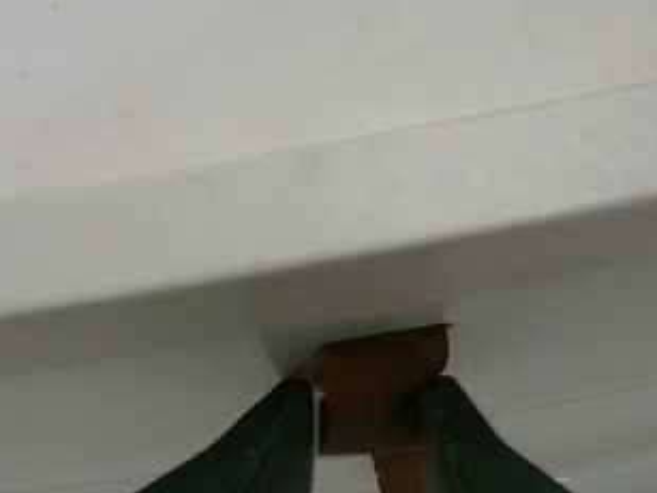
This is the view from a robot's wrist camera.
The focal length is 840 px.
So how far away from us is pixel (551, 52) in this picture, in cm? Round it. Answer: approximately 13 centimetres
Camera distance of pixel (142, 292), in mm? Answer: approximately 105 millimetres
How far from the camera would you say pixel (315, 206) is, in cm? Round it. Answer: approximately 11 centimetres
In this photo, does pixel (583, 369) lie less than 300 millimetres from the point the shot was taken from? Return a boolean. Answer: true
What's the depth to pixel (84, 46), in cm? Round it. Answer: approximately 14 centimetres
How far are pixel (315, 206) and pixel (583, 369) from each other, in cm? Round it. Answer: approximately 9 centimetres
